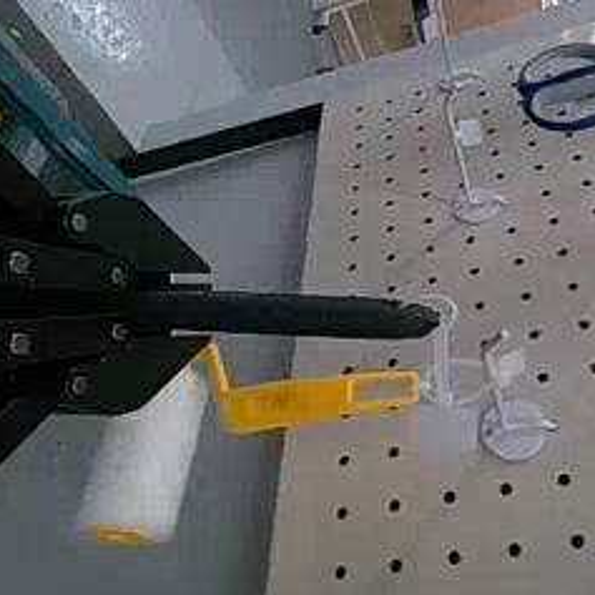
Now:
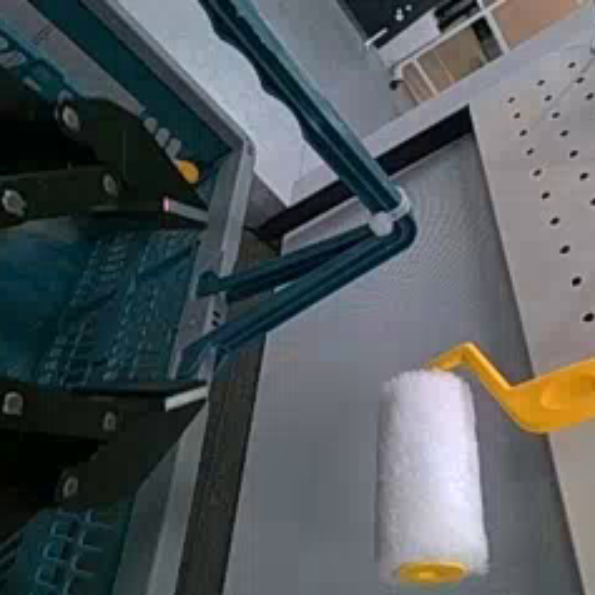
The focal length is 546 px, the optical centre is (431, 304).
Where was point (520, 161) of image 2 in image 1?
[346, 173]
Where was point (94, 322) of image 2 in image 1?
out of view
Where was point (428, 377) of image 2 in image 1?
hidden
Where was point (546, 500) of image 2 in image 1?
[277, 482]
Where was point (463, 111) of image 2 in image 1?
[318, 106]
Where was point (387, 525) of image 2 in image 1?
[86, 493]
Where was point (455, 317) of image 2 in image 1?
hidden
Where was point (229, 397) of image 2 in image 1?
hidden
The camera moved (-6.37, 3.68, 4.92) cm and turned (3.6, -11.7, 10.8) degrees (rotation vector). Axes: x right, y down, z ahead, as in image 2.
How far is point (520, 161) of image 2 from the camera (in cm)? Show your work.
Same point in image 1: (346, 173)
Lens distortion: small
With the camera's turn undone = (346, 173) rotated by (-3.6, 11.7, -10.8) degrees = (439, 218)
Disparity in x = 439 - 520 = -81 px
Pixels from centre = 439 - 431 = 8 px
Depth = (focal length * move right - pixels from centre * move ahead) / disparity = (546 * (-6.37) - 8 * 4.92) / (-81) = (-3478.02 - 39.36) / (-81) = -3517.38 / (-81) = 43.4 cm
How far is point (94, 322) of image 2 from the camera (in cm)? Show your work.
Same point in image 1: out of view, so can't triangulate
Estimated depth ~ 31.7 cm
